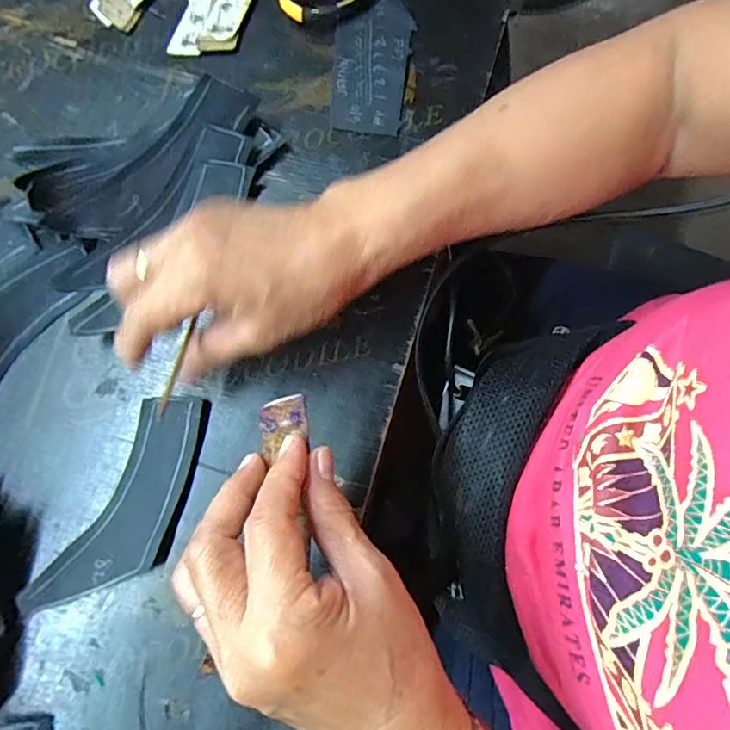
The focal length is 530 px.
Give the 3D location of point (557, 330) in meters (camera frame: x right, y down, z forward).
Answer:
(0.142, -0.025, 0.383)

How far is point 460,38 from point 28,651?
18.28 inches

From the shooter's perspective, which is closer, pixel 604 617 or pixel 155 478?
pixel 604 617

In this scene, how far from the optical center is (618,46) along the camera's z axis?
0.26m

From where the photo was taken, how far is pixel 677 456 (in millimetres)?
213

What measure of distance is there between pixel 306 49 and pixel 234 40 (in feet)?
0.16

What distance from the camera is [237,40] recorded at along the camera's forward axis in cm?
37.3

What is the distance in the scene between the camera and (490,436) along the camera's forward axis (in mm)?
358

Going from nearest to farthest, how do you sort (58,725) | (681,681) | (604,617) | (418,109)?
(681,681)
(604,617)
(58,725)
(418,109)

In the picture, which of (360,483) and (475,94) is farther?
(475,94)

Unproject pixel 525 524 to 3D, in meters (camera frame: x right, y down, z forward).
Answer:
(0.096, 0.095, 0.313)

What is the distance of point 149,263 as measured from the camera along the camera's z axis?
0.26m

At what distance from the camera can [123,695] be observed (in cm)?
30.0

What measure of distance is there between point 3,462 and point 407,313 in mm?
254

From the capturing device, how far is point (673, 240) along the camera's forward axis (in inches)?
22.08

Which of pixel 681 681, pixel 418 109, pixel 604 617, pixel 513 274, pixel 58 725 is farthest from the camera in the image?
pixel 513 274

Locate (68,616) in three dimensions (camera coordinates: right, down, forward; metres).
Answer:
(-0.162, 0.139, 0.310)

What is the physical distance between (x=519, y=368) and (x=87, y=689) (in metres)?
0.31

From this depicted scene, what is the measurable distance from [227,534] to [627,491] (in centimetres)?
17.2

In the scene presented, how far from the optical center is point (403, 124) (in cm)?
35.7

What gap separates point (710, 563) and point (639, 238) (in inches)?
18.79

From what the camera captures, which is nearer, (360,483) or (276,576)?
(276,576)

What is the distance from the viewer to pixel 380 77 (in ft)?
1.19
